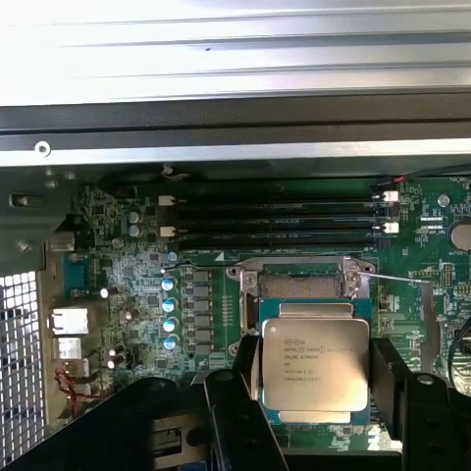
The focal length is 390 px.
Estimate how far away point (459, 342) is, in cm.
26.6
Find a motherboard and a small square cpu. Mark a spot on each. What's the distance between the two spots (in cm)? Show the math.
Motherboard: at (198, 265), depth ≈ 27.1 cm
Small square cpu: at (316, 339), depth ≈ 14.3 cm
Difference in the image plane ≈ 7.5 cm
Depth difference = 27.1 − 14.3 = 12.8 cm
Straight-line distance = √(difference in the image plane² + depth difference²) = √(7.5² + 12.8²) = 14.8 cm
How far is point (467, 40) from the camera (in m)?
0.279
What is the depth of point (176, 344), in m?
0.271
